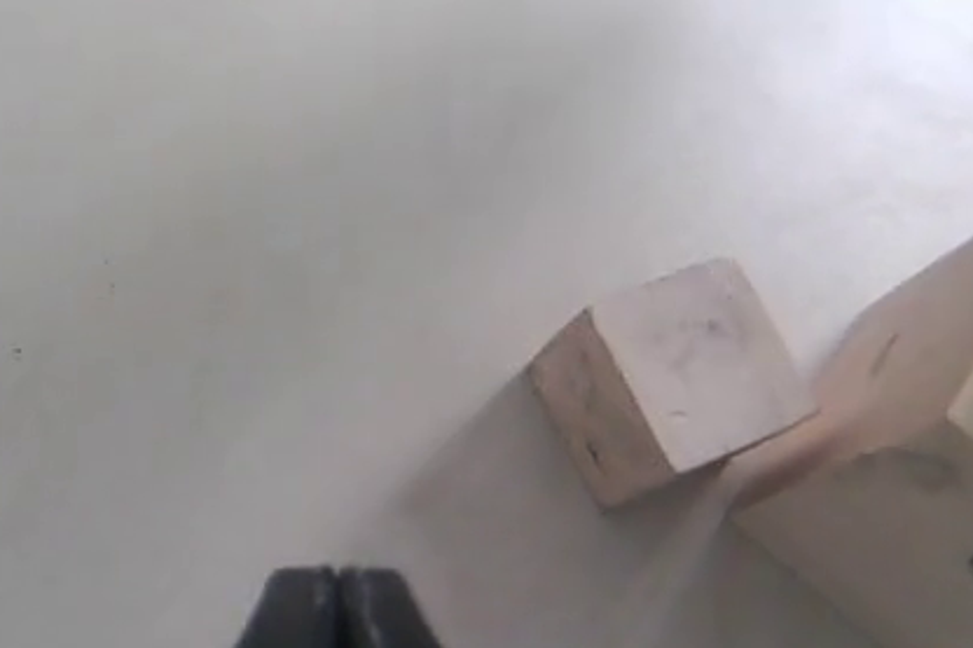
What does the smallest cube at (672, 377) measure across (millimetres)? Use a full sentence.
The breadth of the smallest cube at (672, 377) is about 52 millimetres.
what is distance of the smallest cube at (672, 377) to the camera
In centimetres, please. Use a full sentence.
From the viewpoint of this photo, the smallest cube at (672, 377) is 24.0 centimetres away.
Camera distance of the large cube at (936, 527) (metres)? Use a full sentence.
The depth of the large cube at (936, 527) is 0.225 metres.
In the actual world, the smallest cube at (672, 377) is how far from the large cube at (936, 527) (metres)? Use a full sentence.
The segment joining the smallest cube at (672, 377) and the large cube at (936, 527) has a length of 0.056 metres.
